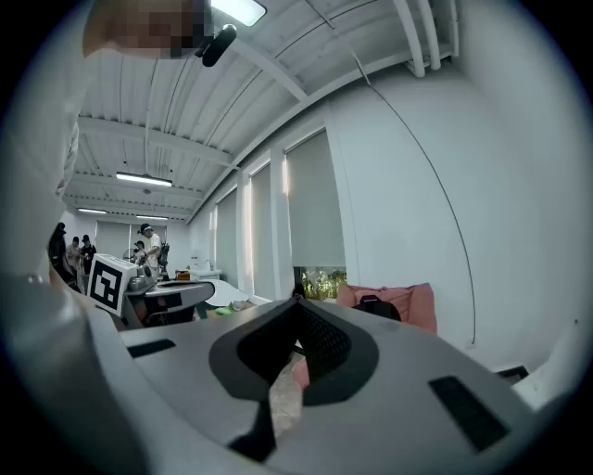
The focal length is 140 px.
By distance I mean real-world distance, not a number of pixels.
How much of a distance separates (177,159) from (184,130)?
0.89 metres

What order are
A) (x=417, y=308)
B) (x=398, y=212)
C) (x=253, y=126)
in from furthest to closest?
(x=253, y=126)
(x=398, y=212)
(x=417, y=308)

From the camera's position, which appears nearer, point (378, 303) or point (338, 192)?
point (378, 303)

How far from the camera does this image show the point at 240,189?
8.132 feet

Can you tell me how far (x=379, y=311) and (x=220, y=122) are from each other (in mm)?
2752

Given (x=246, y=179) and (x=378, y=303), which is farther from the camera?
(x=246, y=179)

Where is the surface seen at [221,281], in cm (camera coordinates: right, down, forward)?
(-151.4, 99.7, 250.7)

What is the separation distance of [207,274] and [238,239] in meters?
1.32

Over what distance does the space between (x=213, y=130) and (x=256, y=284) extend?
2.60m

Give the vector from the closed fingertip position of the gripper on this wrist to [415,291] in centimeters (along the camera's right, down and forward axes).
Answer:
(75.0, 32.7, 58.2)

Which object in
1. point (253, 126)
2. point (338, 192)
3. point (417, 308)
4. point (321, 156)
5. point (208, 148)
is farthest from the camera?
point (208, 148)

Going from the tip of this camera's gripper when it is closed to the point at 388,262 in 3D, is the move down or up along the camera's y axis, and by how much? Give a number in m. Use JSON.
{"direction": "down", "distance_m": 0.161}

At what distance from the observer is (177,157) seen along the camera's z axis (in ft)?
6.88

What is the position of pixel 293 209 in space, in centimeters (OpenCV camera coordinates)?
(-5.8, -28.7, 176.9)

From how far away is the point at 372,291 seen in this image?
872mm

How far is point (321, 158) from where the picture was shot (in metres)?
1.52

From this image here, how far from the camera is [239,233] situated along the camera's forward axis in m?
2.39

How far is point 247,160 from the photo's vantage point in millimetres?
2330

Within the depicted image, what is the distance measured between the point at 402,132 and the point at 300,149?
4.204ft

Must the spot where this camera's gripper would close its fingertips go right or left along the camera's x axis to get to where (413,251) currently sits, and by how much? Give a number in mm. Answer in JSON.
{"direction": "right", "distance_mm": 768}

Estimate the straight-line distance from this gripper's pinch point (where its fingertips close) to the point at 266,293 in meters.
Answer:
2.19

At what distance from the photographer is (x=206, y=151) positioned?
2.03 meters

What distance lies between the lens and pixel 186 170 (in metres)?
2.60

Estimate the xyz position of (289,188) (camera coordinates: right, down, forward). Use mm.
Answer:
(-111, -579, 1843)

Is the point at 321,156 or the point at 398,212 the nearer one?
the point at 398,212

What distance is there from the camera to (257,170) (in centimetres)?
239.7

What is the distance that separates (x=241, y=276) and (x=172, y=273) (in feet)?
14.17
